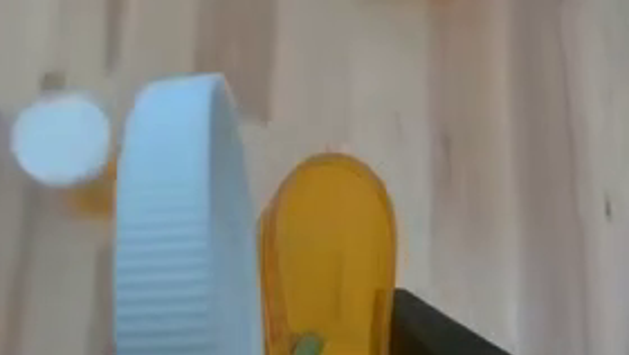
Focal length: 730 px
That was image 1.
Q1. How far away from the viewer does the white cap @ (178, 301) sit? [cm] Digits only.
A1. 5.1

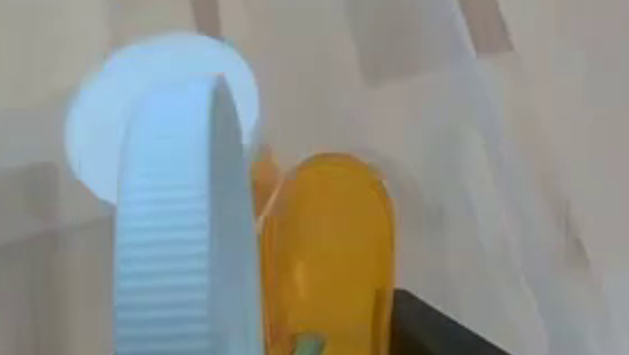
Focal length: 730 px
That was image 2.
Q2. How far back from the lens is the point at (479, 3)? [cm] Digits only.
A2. 24.4

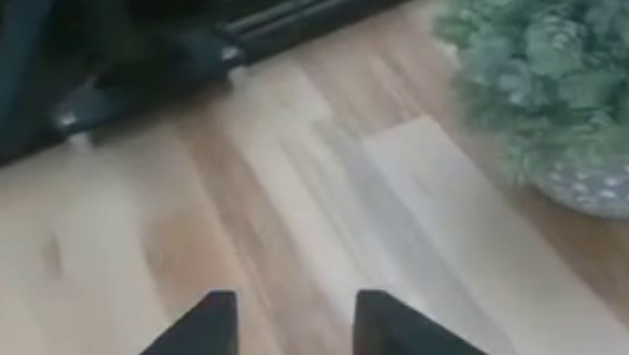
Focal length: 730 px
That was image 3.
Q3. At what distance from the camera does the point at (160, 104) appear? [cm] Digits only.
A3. 44.9

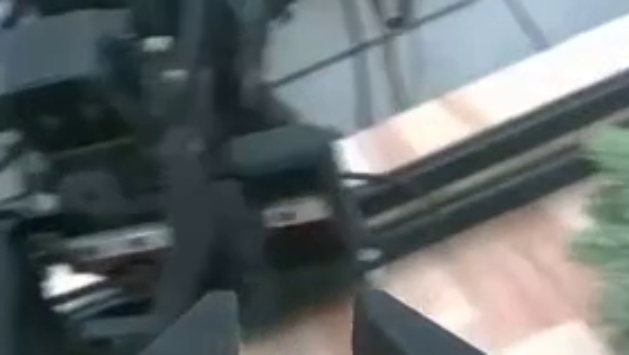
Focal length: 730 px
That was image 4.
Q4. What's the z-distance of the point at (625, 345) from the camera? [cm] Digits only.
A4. 30.5

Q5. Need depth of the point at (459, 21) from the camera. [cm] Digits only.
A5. 287.5

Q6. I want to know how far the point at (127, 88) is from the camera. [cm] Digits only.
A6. 26.6

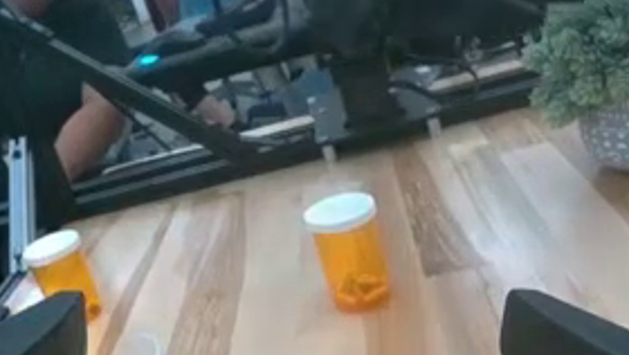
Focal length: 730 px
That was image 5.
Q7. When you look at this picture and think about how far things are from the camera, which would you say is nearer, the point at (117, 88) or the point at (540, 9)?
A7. point at (540, 9)

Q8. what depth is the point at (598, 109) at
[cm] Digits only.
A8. 51.7

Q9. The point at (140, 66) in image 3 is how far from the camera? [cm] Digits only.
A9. 45.2

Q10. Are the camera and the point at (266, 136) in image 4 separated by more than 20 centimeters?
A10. yes

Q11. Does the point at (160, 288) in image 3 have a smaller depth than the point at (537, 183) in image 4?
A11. yes

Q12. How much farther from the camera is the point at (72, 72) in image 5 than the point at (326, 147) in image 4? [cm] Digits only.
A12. 47.5

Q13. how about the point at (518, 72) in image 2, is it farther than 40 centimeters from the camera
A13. no

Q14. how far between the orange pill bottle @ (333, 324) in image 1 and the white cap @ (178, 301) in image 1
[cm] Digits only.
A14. 3.8

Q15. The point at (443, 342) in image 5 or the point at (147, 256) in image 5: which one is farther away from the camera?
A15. point at (147, 256) in image 5

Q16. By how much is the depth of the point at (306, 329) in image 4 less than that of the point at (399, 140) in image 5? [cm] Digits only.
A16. 28.4

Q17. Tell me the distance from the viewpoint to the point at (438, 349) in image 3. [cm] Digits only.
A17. 8.5

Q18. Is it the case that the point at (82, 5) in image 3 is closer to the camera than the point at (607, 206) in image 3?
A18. yes

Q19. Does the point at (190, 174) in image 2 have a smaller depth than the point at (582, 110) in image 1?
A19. yes

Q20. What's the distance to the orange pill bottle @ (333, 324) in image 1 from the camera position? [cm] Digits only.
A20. 8.6

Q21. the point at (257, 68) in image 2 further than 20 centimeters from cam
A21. yes

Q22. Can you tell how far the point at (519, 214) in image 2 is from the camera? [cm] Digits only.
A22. 21.3

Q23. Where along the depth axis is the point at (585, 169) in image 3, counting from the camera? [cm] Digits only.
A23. 31.6

